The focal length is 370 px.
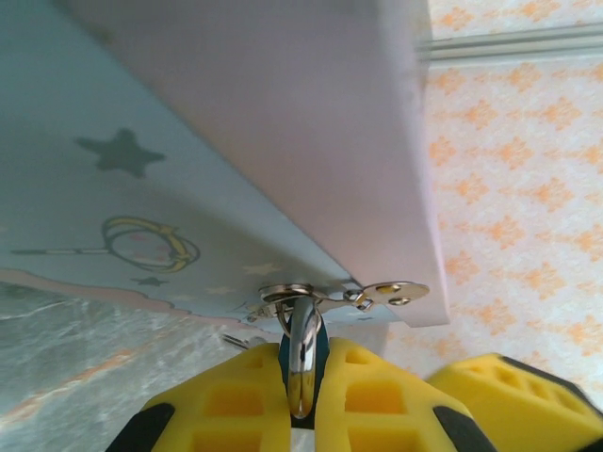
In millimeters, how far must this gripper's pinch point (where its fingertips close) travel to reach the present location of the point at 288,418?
33

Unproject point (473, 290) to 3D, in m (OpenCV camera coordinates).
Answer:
(0.301, 0.108, 0.628)

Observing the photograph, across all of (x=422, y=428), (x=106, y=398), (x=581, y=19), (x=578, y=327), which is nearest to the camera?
(x=422, y=428)

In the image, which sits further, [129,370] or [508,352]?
[508,352]

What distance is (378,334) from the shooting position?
549mm

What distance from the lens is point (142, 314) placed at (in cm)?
14.8

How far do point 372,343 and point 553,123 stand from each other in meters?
0.486

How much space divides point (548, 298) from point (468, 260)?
5.12 inches

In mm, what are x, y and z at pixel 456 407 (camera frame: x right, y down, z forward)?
(27, 31, 63)

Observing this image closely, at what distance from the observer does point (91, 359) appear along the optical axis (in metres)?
0.130

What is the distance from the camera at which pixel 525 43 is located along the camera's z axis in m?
0.646

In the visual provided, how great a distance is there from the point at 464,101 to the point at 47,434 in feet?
2.494

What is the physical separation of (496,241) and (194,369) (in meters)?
0.596

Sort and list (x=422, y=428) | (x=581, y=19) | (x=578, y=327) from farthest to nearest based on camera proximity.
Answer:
1. (x=581, y=19)
2. (x=578, y=327)
3. (x=422, y=428)

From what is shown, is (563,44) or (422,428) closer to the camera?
(422,428)

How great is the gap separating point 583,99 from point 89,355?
77.9 centimetres

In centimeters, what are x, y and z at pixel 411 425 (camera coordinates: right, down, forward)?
(1.8, 3.1, 5.8)

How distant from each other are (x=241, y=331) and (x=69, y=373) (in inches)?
3.97

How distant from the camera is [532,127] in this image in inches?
25.09

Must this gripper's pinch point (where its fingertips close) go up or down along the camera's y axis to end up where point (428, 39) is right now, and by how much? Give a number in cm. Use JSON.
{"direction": "up", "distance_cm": 37.6}

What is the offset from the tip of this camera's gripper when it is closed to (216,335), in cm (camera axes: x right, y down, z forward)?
(-4.3, 2.2, 10.0)

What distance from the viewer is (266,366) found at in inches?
3.10

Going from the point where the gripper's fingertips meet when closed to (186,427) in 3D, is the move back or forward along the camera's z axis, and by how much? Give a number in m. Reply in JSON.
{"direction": "back", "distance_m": 0.036}

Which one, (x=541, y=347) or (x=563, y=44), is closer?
(x=541, y=347)

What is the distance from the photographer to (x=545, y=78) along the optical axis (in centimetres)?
64.3

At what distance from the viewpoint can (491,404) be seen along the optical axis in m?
0.139

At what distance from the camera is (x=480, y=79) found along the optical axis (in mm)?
686
